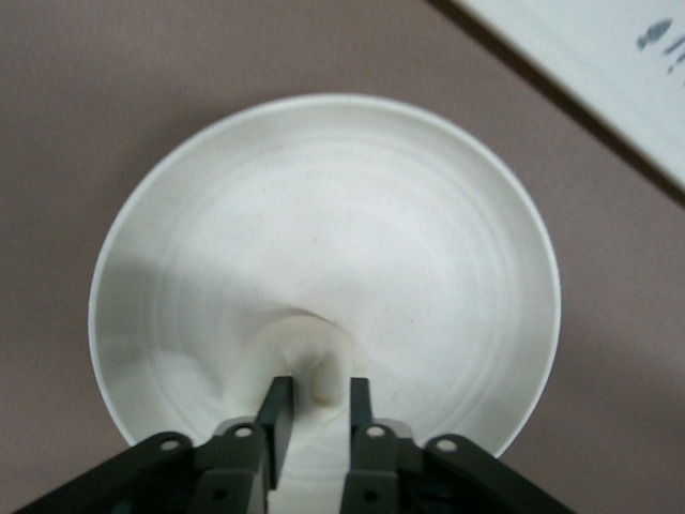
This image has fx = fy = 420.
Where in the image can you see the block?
No block in view, so I can't say.

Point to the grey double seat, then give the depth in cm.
The camera can't see the grey double seat from here.

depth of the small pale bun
It's roughly 17 cm from the lens.

